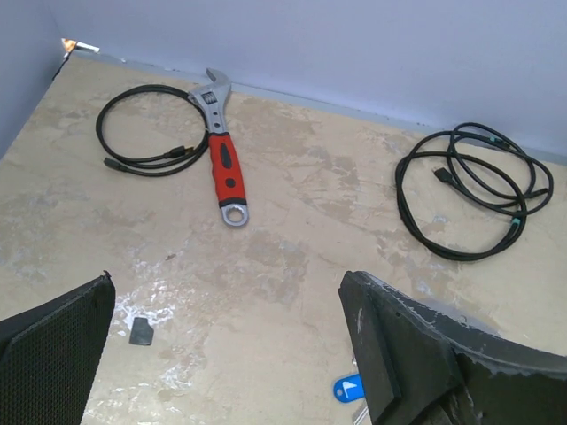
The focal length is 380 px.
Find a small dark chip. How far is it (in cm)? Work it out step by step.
Pixel: (141, 332)
Opposite edges: (141, 317), (141, 345)
Size in pixels = 345 - 317 = 28 px
Actual size: about 2.8 cm
Depth = focal length * actual size / size in pixels = 380 * 2.8 / 28 = 38.0 cm
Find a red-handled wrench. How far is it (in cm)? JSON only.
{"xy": [225, 163], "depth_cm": 47.8}
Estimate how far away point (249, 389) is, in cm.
37.3
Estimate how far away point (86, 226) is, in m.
0.44
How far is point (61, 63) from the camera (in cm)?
57.9
